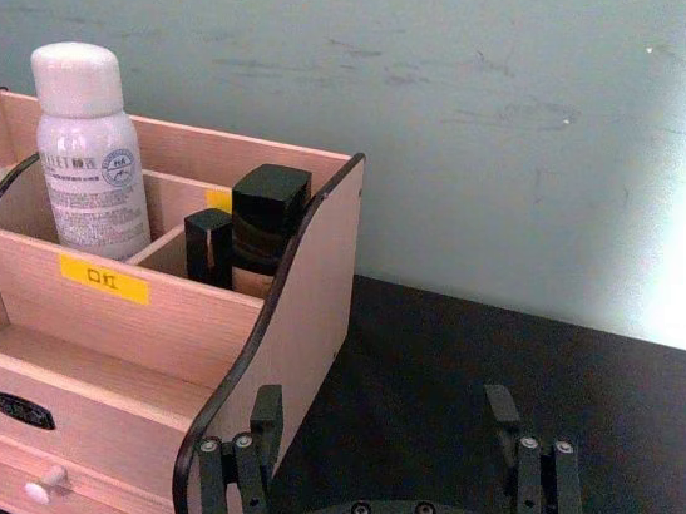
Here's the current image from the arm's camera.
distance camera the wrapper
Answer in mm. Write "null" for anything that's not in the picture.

null

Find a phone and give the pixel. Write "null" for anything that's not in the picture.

null

